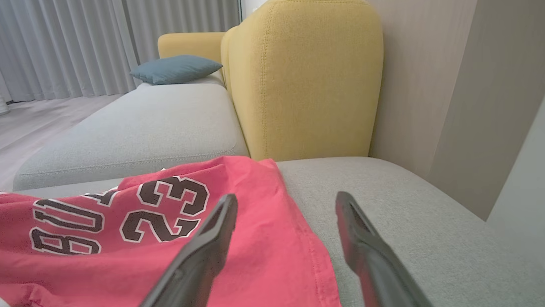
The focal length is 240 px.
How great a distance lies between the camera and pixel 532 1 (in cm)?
38.4

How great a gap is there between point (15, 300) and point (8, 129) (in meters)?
2.80

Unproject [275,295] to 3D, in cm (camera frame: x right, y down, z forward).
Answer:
(0.3, 11.6, 18.8)

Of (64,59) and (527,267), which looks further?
(64,59)

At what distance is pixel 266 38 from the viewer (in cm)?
51.4

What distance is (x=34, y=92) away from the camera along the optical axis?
3.22 m

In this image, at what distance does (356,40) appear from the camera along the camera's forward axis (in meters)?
0.53

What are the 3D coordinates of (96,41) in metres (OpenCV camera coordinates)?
(-2.158, -1.371, 3.185)

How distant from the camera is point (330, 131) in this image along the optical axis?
1.925 feet

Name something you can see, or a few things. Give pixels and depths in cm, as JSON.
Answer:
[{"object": "yellow backrest", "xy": [307, 72], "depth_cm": 52.7}, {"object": "blue pillow", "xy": [173, 68], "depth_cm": 161.3}]

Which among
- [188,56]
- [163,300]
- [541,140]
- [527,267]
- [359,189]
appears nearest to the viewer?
[163,300]

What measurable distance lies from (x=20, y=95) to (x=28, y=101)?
0.10 m

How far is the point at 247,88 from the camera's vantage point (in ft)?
2.04

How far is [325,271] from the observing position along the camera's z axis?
202 mm

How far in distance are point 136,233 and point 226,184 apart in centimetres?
11.8

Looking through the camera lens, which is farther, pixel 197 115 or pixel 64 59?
pixel 64 59

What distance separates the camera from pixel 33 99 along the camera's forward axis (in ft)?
10.65

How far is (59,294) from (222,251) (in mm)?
208
